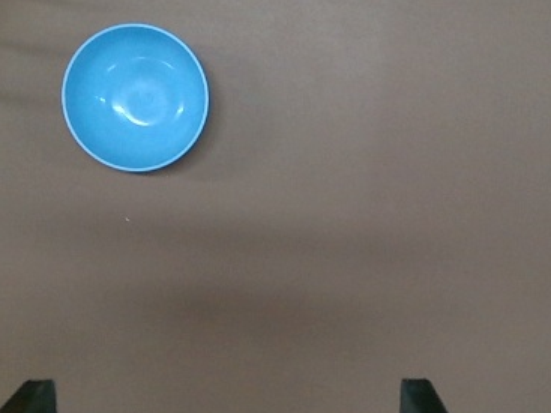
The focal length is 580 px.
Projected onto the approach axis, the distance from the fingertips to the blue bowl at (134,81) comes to 41.3 cm.
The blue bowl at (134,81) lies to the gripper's left.
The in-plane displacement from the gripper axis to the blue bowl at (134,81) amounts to 12.0 cm to the left and 11.4 cm up.
